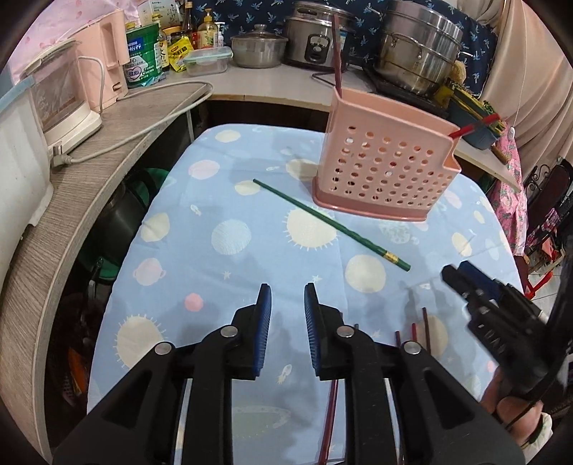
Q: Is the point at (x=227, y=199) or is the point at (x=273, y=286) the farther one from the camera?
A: The point at (x=227, y=199)
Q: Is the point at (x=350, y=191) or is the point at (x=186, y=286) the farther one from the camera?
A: The point at (x=350, y=191)
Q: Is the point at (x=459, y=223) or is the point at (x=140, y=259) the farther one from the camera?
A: The point at (x=459, y=223)
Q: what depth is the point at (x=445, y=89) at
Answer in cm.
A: 54.7 centimetres
